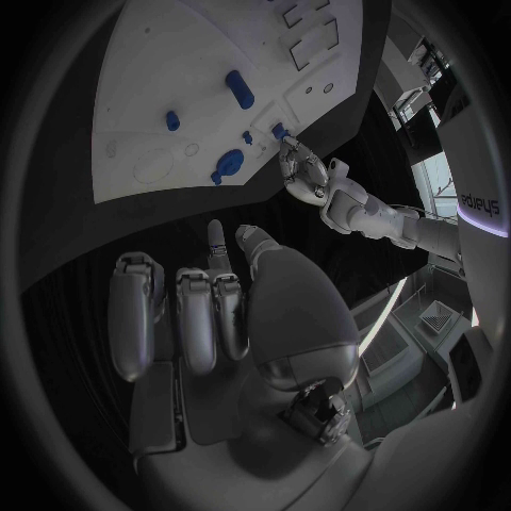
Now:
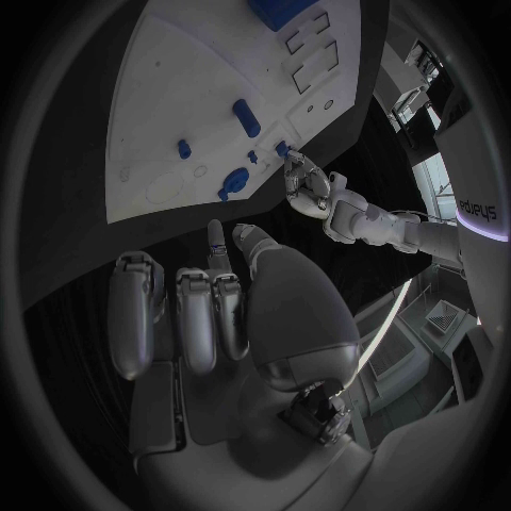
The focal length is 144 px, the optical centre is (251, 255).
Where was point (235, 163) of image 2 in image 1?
[229, 143]
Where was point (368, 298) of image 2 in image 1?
[363, 294]
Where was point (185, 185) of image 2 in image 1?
[176, 164]
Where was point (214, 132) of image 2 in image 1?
[206, 105]
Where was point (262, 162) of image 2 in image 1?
[258, 145]
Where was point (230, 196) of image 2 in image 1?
[224, 180]
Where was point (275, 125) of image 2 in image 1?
[271, 104]
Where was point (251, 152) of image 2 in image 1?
[246, 133]
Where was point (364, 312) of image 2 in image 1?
[359, 308]
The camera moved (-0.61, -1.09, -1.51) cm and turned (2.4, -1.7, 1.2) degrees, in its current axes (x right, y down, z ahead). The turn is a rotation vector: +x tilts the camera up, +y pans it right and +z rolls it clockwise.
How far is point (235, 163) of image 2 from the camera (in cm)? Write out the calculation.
Same point in image 1: (229, 143)
Lens distortion: too large to triangulate
Estimated depth ≈ 25.6 cm
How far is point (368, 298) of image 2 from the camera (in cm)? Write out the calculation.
Same point in image 1: (363, 294)
Lens distortion: too large to triangulate
Estimated depth ≈ 117.0 cm
